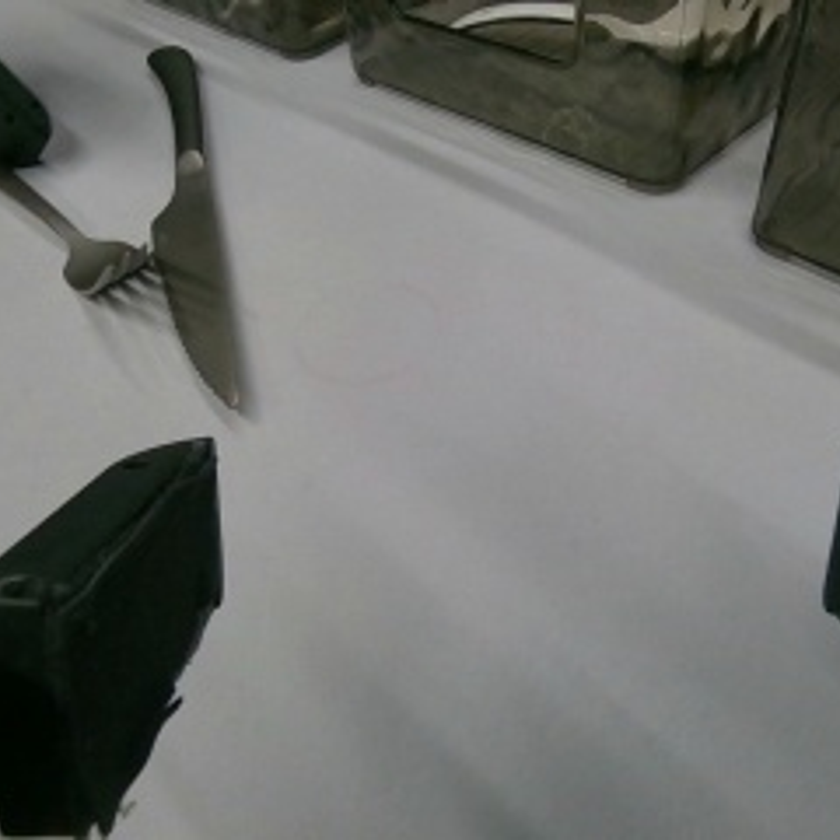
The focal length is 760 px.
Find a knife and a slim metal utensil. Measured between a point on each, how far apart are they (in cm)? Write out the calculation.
Knife: pixel (187, 229), depth: about 23.8 cm
Slim metal utensil: pixel (106, 260), depth: about 23.3 cm
Gap across the image: about 2.6 cm
Depth gap = 23.8 - 23.3 = 0.5 cm
Distance = sqrt(gap across the image^2 + depth gap^2) = sqrt(2.6^2 + 0.5^2) = 2.6 cm
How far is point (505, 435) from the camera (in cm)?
17.6
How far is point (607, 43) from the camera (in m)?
0.21
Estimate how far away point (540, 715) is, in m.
0.13
